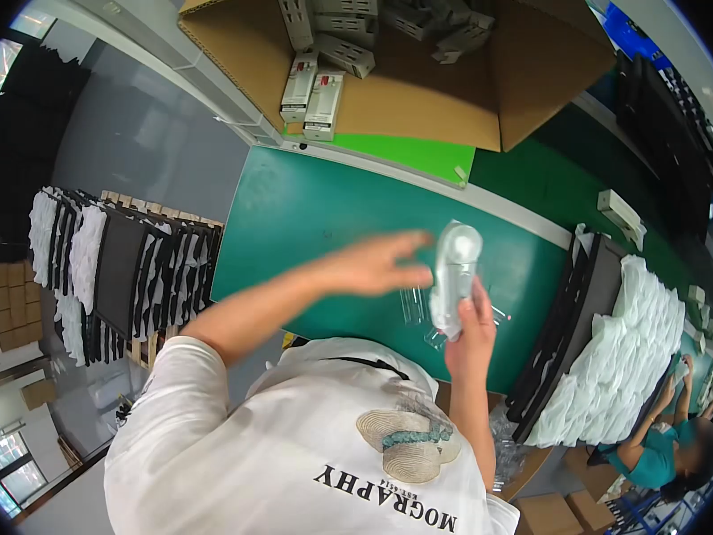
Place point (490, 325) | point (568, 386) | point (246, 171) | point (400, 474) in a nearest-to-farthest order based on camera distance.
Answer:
point (400, 474)
point (490, 325)
point (568, 386)
point (246, 171)

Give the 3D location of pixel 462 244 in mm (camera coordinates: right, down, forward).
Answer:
(115, -25, 280)

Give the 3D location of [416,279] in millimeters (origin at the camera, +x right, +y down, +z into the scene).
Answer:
(61, 12, 276)

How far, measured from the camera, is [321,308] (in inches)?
21.21

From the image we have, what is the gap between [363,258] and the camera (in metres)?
0.291

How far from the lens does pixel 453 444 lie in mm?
219

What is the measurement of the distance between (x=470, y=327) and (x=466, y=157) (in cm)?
31.7

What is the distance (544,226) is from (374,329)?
41.9 cm

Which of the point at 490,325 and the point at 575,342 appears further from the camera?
the point at 575,342

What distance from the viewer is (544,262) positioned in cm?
48.3

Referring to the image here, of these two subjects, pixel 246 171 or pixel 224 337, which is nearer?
pixel 224 337

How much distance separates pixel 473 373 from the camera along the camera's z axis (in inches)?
11.68

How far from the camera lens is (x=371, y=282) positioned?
0.939ft

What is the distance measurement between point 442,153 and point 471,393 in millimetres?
394

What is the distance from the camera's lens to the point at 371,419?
0.688 feet

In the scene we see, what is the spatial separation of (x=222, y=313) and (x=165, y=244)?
78.6 centimetres

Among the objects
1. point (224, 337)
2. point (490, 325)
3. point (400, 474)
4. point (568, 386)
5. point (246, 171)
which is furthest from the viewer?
point (246, 171)

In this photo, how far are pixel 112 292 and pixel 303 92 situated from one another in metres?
0.922

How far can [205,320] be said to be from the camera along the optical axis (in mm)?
270

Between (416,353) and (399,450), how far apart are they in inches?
12.46

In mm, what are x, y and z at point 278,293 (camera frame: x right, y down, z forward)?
(-83, 27, 282)

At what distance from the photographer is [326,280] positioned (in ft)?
0.941

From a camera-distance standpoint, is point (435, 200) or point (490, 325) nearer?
point (490, 325)
